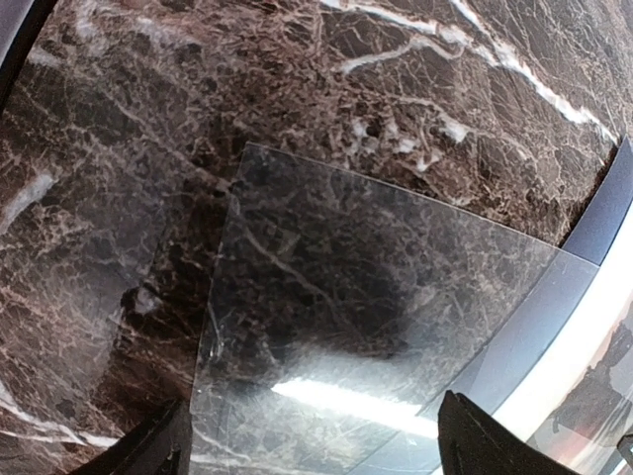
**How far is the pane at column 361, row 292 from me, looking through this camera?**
9.8 centimeters

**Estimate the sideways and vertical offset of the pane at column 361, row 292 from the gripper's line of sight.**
right: 1.3 centimeters; up: 3.3 centimeters

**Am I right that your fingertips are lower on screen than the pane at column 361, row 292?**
yes

